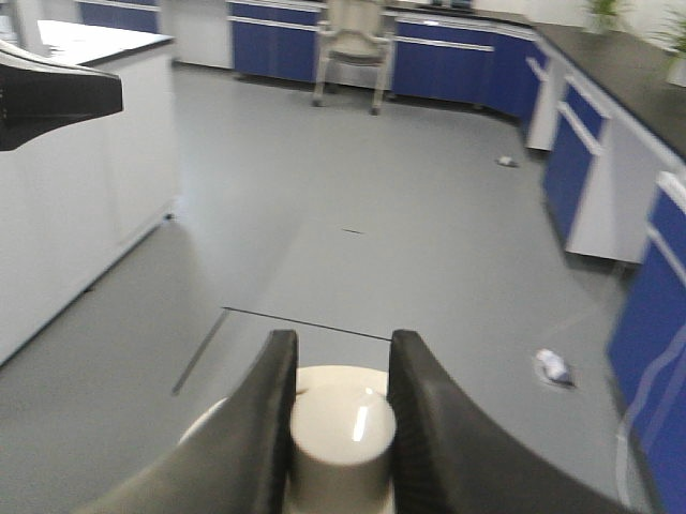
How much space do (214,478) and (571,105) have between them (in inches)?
111.93

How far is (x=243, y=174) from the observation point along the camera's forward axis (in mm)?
2978

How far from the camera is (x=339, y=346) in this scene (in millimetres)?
1707

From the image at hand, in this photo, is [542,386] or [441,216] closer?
[542,386]

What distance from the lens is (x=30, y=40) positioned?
57.15 inches

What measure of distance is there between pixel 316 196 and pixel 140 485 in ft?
8.990

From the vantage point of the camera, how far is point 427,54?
4.564 metres

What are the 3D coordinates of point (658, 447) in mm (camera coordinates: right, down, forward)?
(744, 490, 1261)

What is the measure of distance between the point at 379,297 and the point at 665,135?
1038 millimetres

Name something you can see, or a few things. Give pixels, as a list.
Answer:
- chair [352, 44]

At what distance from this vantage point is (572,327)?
1.948m

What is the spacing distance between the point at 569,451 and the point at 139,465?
109.7cm

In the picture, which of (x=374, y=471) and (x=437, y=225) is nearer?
(x=374, y=471)

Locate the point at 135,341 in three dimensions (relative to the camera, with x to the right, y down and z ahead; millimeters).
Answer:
(-635, 313, 1642)

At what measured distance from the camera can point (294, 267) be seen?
212.7 cm

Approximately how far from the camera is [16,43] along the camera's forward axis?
4.742ft

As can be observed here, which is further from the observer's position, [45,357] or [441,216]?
[441,216]

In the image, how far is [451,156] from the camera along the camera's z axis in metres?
3.570
